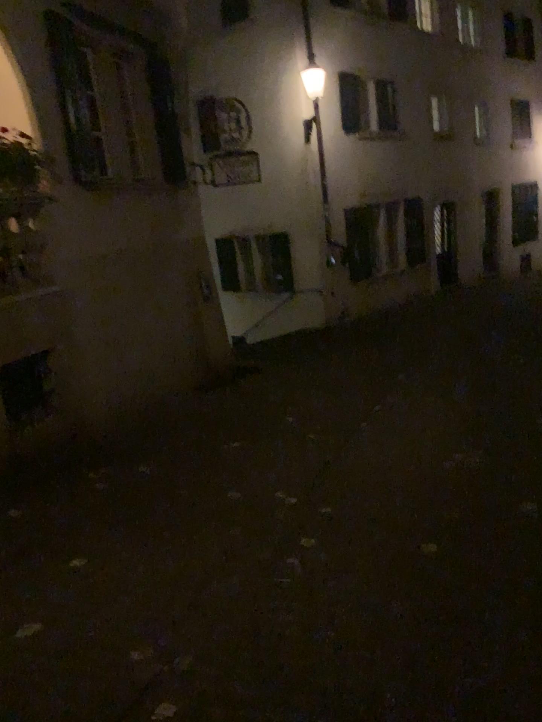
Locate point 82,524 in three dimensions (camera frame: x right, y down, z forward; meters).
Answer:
(-1.23, 1.13, 3.96)

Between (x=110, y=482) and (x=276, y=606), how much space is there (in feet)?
7.39

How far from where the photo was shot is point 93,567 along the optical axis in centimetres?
339

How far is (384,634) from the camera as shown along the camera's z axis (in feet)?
8.41

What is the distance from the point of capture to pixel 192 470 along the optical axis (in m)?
4.93

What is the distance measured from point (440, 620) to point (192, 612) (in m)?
1.15

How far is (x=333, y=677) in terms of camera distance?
233 centimetres

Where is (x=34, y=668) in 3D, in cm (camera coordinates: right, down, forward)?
(-99, 132, 252)

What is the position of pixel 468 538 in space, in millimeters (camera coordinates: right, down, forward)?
(1120, 1047, 3391)

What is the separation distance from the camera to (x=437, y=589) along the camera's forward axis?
2.88 meters

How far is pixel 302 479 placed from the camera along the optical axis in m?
4.62

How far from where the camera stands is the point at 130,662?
254cm

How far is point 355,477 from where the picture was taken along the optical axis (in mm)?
4590

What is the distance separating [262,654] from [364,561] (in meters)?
0.92

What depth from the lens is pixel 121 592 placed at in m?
3.11
